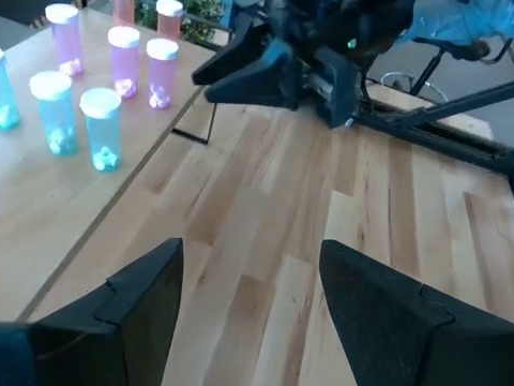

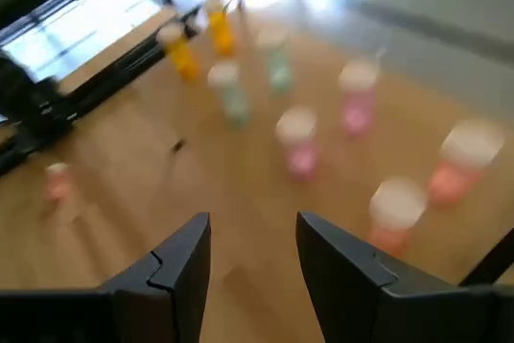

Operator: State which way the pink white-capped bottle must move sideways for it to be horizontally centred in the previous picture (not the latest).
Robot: right
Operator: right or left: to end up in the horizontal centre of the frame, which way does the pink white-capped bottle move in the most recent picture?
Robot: left
